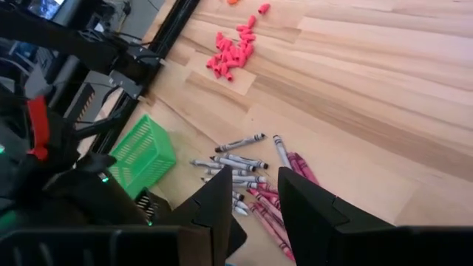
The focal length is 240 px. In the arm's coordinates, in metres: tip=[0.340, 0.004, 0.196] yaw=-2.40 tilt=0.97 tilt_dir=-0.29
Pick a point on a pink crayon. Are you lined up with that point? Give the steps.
Pink crayon: pixel (283, 246)
Going straight down, the gripper lands at: (358, 215)
Error right in the image ~ -0.087 m
Error up in the image ~ -0.030 m
Image right, in the arm's axes = (cos(yaw), sin(yaw)) = (cos(-2.40), sin(-2.40)) = (-0.737, -0.675)
Image up, in the arm's axes = (-sin(yaw), cos(yaw)) = (0.675, -0.737)
Move = error right * image right + error up * image up = -0.087 * (-0.737, -0.675) + (-0.030) * (0.675, -0.737) = (0.044, 0.081) m
New position = tip + move = (0.340, 0.004) + (0.044, 0.081) = (0.384, 0.085) m
Distance to move = sqrt(0.044**2 + 0.081**2) = 0.092 m
Lined up (within 0.02 m)? 0.092 >= 0.02, so no
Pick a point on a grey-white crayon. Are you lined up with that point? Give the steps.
Grey-white crayon: pixel (278, 141)
Going straight down, the gripper lands at: (358, 215)
Error right in the image ~ -0.083 m
Error up in the image ~ 0.106 m
Image right, in the arm's axes = (cos(yaw), sin(yaw)) = (cos(-2.40), sin(-2.40)) = (-0.737, -0.675)
Image up, in the arm's axes = (-sin(yaw), cos(yaw)) = (0.675, -0.737)
Move = error right * image right + error up * image up = -0.083 * (-0.737, -0.675) + 0.106 * (0.675, -0.737) = (0.133, -0.022) m
New position = tip + move = (0.340, 0.004) + (0.133, -0.022) = (0.473, -0.018) m
Distance to move = sqrt(0.133**2 + (-0.022)**2) = 0.135 m
Lined up (within 0.02 m)? 0.135 >= 0.02, so no
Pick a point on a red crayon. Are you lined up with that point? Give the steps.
Red crayon: pixel (291, 155)
Going straight down, the gripper lands at: (358, 215)
Error right in the image ~ -0.066 m
Error up in the image ~ 0.081 m
Image right, in the arm's axes = (cos(yaw), sin(yaw)) = (cos(-2.40), sin(-2.40)) = (-0.737, -0.675)
Image up, in the arm's axes = (-sin(yaw), cos(yaw)) = (0.675, -0.737)
Move = error right * image right + error up * image up = -0.066 * (-0.737, -0.675) + 0.081 * (0.675, -0.737) = (0.103, -0.015) m
New position = tip + move = (0.340, 0.004) + (0.103, -0.015) = (0.443, -0.011) m
Distance to move = sqrt(0.103**2 + (-0.015)**2) = 0.104 m
Lined up (within 0.02 m)? 0.104 >= 0.02, so no
